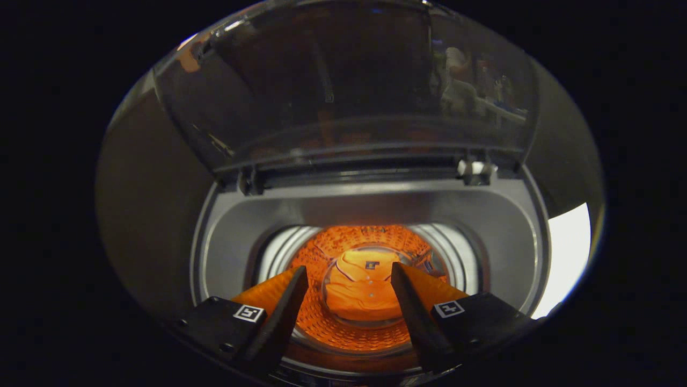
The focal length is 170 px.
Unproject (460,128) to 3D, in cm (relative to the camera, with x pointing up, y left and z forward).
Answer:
(8.8, -12.7, 15.0)

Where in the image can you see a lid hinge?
[474, 171]

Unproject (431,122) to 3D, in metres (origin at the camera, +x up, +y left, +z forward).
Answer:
(0.089, -0.088, 0.152)

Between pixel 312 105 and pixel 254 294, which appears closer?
pixel 254 294

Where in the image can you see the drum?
[344,331]

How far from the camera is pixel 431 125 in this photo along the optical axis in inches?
6.08

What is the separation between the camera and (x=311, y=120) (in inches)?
6.34

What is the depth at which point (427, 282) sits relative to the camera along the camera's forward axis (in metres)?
0.105

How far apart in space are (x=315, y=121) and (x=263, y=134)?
0.068 meters

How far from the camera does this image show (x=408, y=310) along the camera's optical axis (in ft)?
0.279

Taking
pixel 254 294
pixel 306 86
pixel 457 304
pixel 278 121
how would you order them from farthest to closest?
pixel 278 121 > pixel 306 86 > pixel 254 294 > pixel 457 304

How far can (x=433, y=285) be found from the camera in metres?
0.098

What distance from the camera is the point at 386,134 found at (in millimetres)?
171

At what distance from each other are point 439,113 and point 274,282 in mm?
236

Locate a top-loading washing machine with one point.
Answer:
(370, 206)

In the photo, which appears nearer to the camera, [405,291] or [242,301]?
[242,301]

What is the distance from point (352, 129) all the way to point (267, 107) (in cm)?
9.8

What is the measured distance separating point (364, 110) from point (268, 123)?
0.106m

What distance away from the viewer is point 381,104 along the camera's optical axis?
141 millimetres

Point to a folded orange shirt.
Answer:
[362, 293]

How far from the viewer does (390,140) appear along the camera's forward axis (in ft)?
0.579
